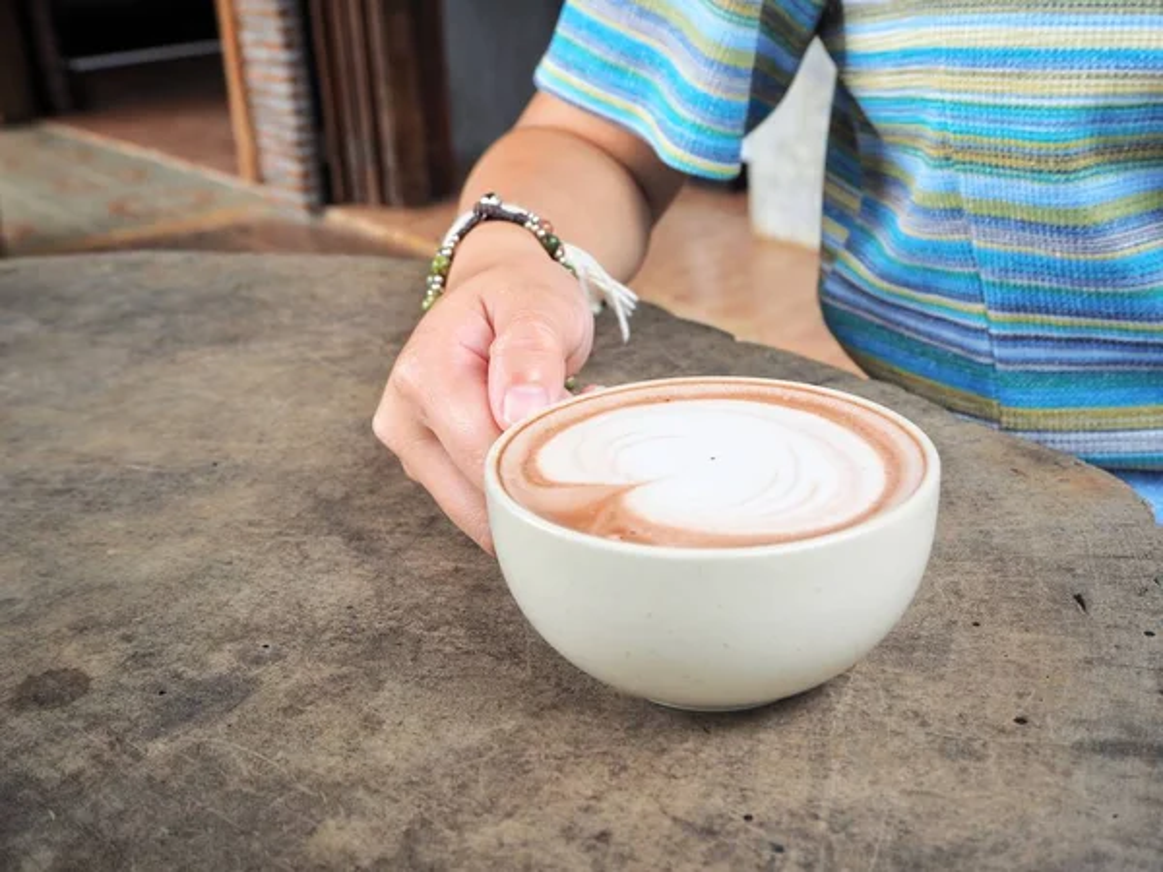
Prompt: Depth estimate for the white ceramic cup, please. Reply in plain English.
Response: 46.8 cm or so.

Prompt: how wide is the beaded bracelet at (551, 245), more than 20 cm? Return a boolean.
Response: false

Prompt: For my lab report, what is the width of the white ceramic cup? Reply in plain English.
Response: Probably around 9.7 cm.

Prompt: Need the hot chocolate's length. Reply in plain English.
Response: It's about 11.1 cm long.

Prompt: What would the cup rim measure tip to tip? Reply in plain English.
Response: Probably 11.3 cm.

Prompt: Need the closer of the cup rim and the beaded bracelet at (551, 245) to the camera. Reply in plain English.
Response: Closer: the cup rim

